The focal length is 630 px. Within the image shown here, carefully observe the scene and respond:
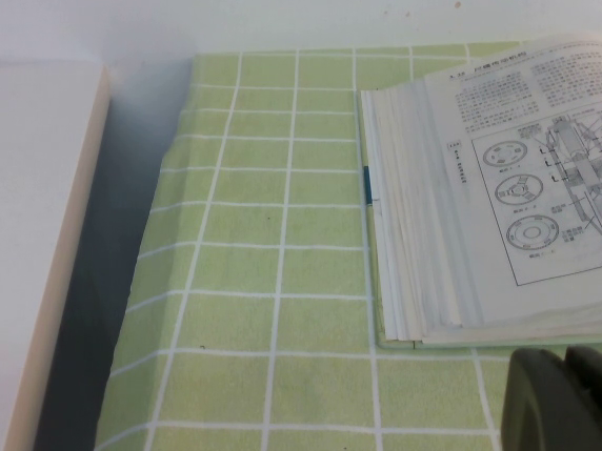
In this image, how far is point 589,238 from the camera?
343 millimetres

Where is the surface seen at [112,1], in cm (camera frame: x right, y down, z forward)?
(-15.9, -19.0, 54.6)

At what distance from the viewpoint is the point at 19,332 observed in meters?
0.346

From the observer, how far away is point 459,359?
316 millimetres

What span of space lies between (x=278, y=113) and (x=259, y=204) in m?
0.121

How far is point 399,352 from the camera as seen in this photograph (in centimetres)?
32.1

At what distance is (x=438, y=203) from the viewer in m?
0.404

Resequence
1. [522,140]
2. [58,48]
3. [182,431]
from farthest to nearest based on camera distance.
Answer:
[58,48]
[522,140]
[182,431]

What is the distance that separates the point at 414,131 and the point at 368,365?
21.8cm

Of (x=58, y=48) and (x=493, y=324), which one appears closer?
(x=493, y=324)

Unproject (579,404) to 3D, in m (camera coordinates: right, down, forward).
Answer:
(0.038, 0.025, 0.088)

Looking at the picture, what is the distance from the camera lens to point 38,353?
34.5cm

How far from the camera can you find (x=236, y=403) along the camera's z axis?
0.988ft

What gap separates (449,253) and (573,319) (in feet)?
0.253

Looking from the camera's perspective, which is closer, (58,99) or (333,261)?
(333,261)

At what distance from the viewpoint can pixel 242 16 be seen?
56.0 cm

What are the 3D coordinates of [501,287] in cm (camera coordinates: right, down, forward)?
(10.7, 3.3, 33.8)

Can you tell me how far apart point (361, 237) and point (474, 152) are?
0.105m

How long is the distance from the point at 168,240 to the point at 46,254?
0.074 meters

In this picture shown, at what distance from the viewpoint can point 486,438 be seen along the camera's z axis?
0.923 feet

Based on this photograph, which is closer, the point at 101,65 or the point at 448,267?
the point at 448,267

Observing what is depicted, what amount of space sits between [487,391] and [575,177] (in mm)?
151

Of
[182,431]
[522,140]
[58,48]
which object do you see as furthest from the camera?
[58,48]
